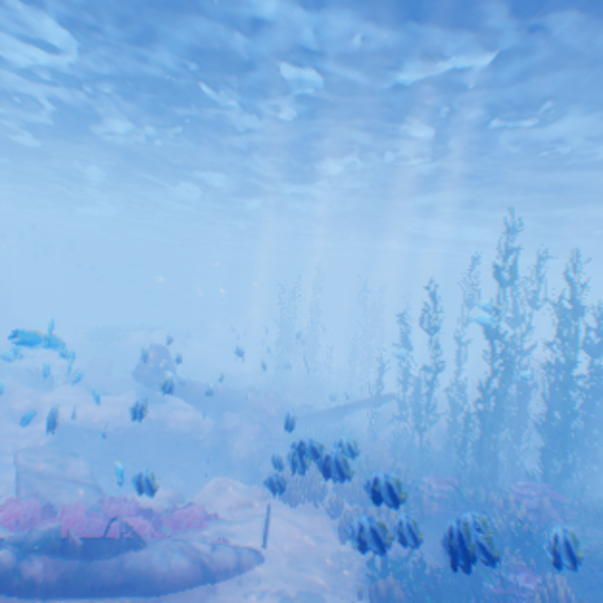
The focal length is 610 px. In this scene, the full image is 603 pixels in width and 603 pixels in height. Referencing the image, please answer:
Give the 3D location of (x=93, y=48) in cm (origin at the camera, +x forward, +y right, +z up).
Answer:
(1895, -645, 782)

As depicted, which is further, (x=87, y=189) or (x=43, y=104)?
(x=87, y=189)

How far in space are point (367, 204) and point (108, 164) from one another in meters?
15.6

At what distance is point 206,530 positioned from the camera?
47.5ft

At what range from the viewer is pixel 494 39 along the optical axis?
15356 millimetres

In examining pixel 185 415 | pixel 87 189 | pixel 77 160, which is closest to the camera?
pixel 185 415

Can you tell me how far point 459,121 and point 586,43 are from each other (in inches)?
264

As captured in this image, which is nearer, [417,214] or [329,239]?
[417,214]

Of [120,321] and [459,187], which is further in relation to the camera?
[120,321]

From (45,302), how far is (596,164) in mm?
60730

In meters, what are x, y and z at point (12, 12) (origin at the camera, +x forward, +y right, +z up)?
(17.07, -8.06, 8.07)

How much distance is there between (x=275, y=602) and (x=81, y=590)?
3500 mm

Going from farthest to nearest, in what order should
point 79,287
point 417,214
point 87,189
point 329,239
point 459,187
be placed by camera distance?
1. point 79,287
2. point 329,239
3. point 87,189
4. point 417,214
5. point 459,187

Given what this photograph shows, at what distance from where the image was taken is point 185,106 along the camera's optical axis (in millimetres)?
23449

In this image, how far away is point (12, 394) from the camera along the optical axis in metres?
26.1

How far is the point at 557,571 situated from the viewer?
13017 mm

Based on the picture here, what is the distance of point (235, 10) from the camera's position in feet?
50.7

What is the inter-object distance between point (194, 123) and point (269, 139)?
324 cm

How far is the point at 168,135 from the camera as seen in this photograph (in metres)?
27.8

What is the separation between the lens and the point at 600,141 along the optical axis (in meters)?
21.8

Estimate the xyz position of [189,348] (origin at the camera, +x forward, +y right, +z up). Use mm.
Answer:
(46416, -8515, -3522)

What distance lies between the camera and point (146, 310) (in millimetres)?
67014

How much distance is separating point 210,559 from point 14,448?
13928 millimetres
